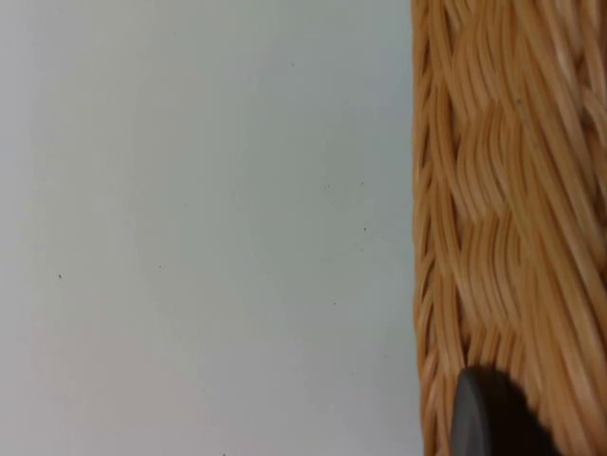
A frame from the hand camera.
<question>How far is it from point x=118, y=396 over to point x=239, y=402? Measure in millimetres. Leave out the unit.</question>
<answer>49</answer>
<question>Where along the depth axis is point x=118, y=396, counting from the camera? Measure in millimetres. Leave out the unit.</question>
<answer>227</answer>
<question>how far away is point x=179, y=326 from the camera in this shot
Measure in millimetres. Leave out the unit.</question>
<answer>238</answer>
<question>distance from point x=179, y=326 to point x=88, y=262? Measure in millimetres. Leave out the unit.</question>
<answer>44</answer>
